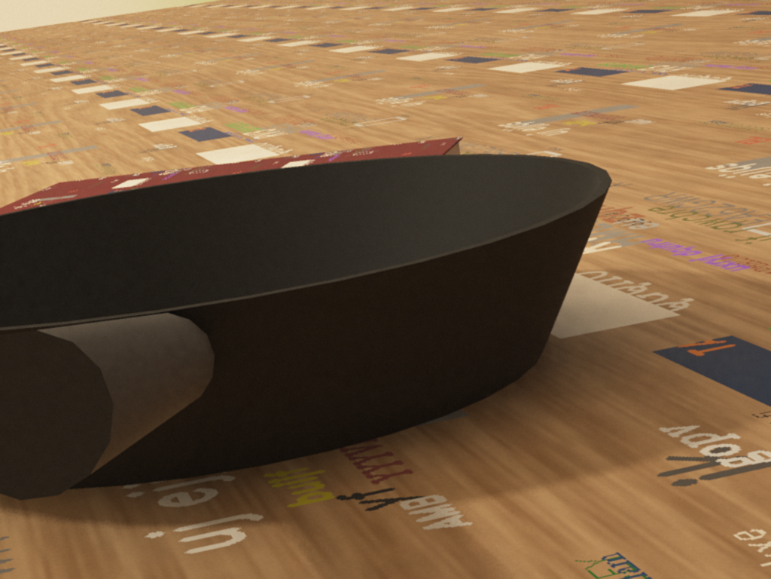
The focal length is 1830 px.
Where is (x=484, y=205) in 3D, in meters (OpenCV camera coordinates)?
(0.032, -0.027, 0.584)

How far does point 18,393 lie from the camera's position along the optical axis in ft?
0.772

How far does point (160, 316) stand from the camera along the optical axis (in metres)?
0.377

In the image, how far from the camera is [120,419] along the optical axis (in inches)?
9.61

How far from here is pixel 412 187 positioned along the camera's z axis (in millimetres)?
609

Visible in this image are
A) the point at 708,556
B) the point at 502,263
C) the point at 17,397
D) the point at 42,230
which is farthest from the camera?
the point at 42,230

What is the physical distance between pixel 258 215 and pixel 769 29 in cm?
97.0

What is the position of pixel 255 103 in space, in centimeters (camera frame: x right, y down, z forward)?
(-10.5, -15.0, 147.7)

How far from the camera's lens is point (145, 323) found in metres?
0.331

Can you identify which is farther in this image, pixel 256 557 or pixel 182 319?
pixel 182 319

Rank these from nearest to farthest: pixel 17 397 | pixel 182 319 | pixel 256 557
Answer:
pixel 17 397 → pixel 256 557 → pixel 182 319

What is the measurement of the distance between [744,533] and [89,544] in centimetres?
14.0

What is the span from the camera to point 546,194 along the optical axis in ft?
1.823

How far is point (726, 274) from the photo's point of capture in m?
0.578

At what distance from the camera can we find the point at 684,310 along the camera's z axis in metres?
0.536

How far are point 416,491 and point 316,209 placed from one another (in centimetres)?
23.8

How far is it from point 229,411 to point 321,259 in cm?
19.9

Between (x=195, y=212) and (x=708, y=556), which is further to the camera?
(x=195, y=212)

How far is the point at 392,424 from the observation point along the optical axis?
44.5 centimetres

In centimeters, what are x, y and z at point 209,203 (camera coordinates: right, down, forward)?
(-6.1, -3.0, 63.1)

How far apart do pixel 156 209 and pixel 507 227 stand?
0.430 feet

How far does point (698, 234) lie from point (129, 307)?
0.202m

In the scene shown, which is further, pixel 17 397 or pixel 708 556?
pixel 708 556
